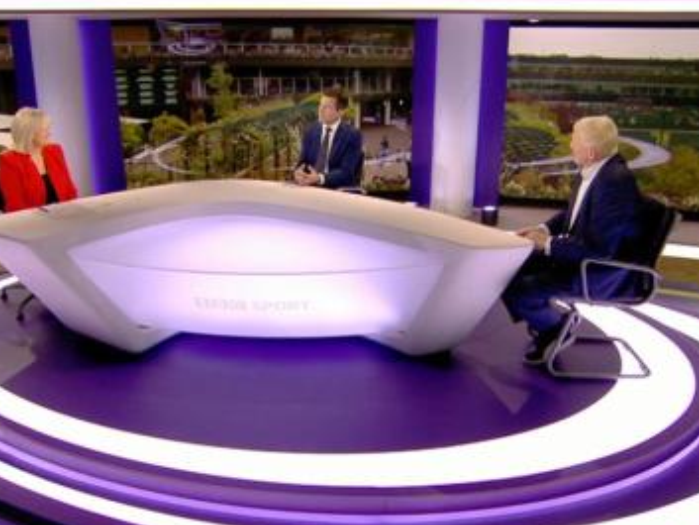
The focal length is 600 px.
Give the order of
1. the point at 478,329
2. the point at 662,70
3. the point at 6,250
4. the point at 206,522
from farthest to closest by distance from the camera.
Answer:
the point at 662,70 > the point at 478,329 > the point at 6,250 > the point at 206,522

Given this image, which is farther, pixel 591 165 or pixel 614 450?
pixel 591 165

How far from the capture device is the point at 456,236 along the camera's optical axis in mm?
2727

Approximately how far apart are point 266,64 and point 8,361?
5.04 m

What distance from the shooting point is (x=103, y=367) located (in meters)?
3.06

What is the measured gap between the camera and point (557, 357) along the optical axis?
3232 mm

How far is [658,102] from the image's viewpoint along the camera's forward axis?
6876 mm

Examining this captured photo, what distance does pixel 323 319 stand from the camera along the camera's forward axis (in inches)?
120

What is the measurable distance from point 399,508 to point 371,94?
599cm

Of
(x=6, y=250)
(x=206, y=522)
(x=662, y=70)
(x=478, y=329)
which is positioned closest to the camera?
(x=206, y=522)

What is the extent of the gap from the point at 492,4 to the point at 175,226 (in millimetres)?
2841

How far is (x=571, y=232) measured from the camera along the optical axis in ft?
10.0

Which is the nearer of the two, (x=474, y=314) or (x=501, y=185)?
(x=474, y=314)

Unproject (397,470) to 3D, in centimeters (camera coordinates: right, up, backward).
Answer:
(18, -79, -229)

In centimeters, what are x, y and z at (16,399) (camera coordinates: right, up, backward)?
(-151, -62, -274)

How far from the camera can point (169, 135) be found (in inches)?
290

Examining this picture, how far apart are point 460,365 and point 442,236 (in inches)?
30.0

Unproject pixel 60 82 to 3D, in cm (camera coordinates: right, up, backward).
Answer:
(-319, 199, -651)

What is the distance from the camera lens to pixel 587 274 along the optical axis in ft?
9.41

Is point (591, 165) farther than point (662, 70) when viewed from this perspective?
No

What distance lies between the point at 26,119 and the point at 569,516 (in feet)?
12.2

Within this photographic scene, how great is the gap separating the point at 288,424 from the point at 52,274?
52.3 inches

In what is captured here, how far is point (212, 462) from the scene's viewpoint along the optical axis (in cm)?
233
